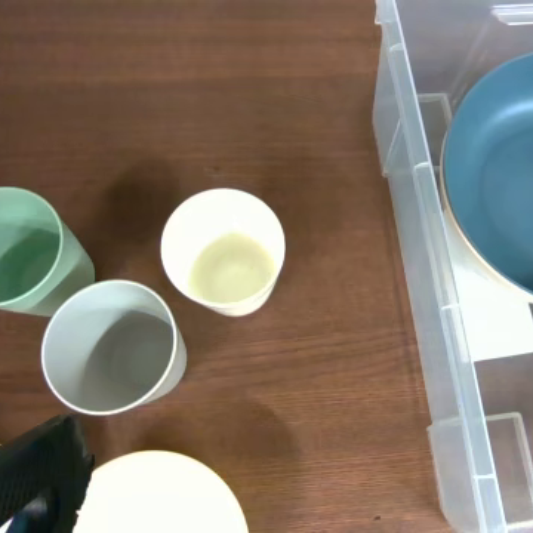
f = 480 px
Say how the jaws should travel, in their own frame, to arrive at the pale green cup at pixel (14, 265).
22.8 cm left, 8.1 cm down and 24.5 cm forward
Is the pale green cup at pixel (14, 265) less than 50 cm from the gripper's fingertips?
yes
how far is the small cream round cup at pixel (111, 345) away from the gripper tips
29.2 cm
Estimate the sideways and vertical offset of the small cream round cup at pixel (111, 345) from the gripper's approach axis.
15.2 cm left and 13.0 cm down
